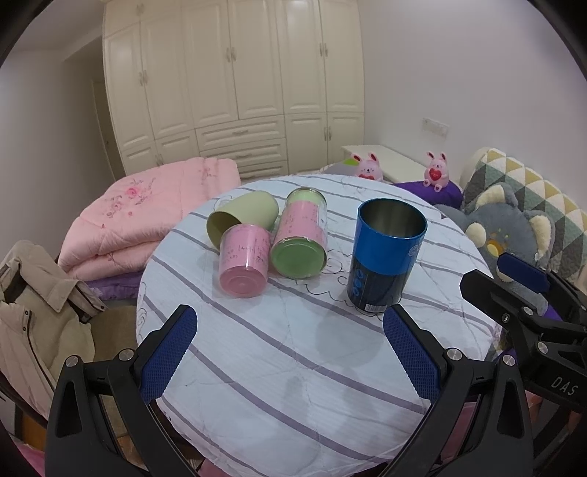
Operator: Slicing the image top to bottom at a point between the blue-and-black cup at column 384, row 224 and the pink cup at column 245, row 244, would the pink cup at column 245, row 244 be in the left or right half?
1: right 2: left
Robot: 2
Operator: From the camera's view, does putting your hand on the left side of the blue-and-black cup at column 384, row 224 and pushing move the blue-and-black cup at column 384, row 224 toward the pink cup at column 245, row 244?
1: yes 2: no
Robot: 2
Operator: With only the camera's flash as light, would the blue-and-black cup at column 384, row 224 receive less flash light than the pale green cup at column 257, row 207?
1: yes 2: no
Robot: 2
Operator: With two side-by-side cameras at this spot, which would have the bigger pixel offset between views: the blue-and-black cup at column 384, row 224 or the pale green cup at column 257, row 207?
1: the pale green cup 2: the blue-and-black cup
Robot: 2
